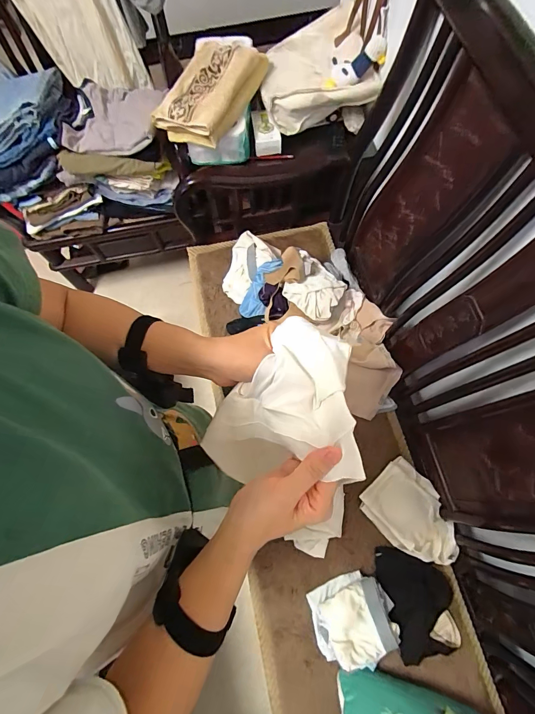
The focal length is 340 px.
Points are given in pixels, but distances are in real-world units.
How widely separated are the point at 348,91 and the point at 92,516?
1.17m

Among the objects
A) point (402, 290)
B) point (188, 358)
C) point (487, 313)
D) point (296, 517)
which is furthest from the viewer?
point (402, 290)

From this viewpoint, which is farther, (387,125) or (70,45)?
(70,45)

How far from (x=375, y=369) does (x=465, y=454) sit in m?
0.30

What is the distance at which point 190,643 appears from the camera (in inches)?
11.47

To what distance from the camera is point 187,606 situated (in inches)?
11.66

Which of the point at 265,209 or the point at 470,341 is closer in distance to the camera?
the point at 470,341

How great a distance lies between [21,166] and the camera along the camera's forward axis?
1.02 meters

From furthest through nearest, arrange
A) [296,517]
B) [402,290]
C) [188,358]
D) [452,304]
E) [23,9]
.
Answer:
[23,9]
[402,290]
[452,304]
[188,358]
[296,517]

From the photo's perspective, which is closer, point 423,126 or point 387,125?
point 423,126

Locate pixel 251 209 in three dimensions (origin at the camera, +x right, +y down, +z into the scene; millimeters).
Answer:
(-53, -499, 1146)

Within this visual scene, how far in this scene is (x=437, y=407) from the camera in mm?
827

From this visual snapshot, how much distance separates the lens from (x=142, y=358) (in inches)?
15.38

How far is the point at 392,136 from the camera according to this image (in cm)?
91.6

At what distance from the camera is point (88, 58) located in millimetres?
1180

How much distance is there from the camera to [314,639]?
81.1 cm

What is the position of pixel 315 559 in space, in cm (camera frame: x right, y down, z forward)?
(12.2, 51.2, 86.1)

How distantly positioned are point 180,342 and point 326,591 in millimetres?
780

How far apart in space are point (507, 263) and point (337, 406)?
52.5 centimetres

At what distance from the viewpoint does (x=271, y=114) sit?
1.02m

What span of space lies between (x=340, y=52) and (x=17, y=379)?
1236 millimetres

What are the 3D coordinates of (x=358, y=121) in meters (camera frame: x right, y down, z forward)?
(0.276, -0.714, 1.031)

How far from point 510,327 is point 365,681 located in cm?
81.4
